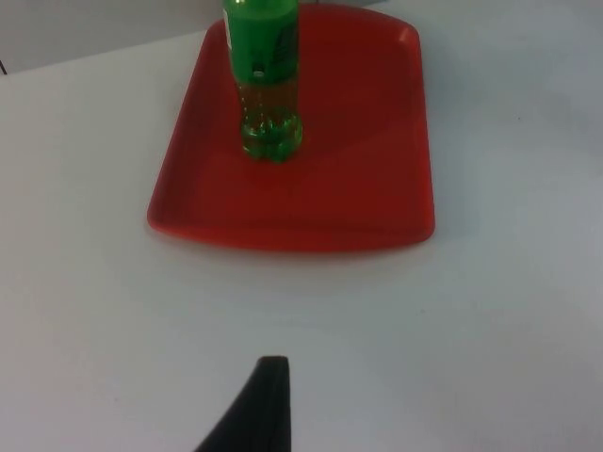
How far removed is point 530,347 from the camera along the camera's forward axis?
1.445ft

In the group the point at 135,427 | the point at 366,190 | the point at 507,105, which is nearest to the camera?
the point at 135,427

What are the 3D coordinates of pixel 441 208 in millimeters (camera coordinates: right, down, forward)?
(126, -26, 534)

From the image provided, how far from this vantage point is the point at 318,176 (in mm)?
559

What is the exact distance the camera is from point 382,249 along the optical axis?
0.50m

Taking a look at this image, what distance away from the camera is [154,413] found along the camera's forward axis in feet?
1.34

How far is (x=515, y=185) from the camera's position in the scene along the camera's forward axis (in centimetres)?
55.1

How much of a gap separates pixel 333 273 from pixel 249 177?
5.43 inches

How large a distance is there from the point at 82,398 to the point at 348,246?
0.23 m

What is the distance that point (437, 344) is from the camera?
0.44 m

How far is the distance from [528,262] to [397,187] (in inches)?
5.27

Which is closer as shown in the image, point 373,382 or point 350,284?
point 373,382

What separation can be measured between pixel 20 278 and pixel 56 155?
152 mm

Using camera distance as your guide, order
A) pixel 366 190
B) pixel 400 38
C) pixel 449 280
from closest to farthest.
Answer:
1. pixel 449 280
2. pixel 366 190
3. pixel 400 38

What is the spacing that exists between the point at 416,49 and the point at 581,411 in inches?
17.38

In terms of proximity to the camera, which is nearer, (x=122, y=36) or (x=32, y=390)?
(x=32, y=390)

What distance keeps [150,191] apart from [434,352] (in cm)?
30.0

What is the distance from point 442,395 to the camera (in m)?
0.42

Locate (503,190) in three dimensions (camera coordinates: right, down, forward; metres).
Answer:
(0.187, -0.043, 0.547)

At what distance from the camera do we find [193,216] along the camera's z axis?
0.53 m

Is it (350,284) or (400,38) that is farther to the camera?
(400,38)

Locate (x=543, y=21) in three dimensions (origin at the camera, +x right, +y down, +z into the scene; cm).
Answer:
(30.1, -27.3, 73.9)

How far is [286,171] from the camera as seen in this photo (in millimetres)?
563
